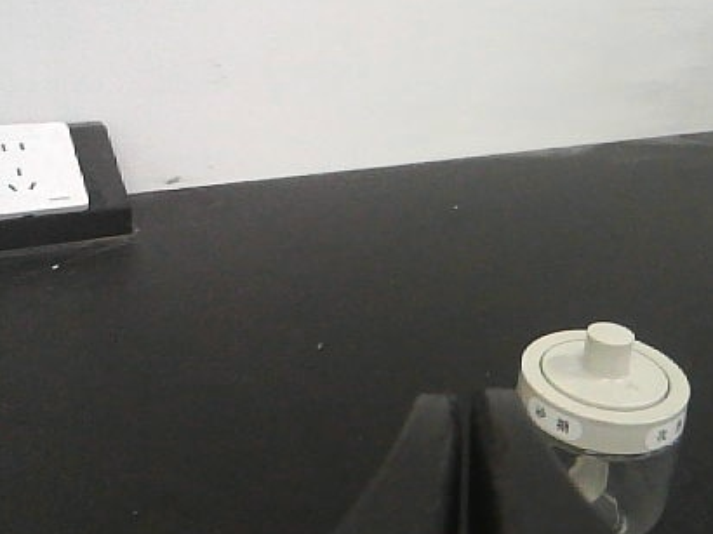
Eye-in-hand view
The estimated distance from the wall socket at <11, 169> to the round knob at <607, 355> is 0.496m.
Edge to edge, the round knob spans 0.020m.
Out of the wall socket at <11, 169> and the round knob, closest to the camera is the round knob.
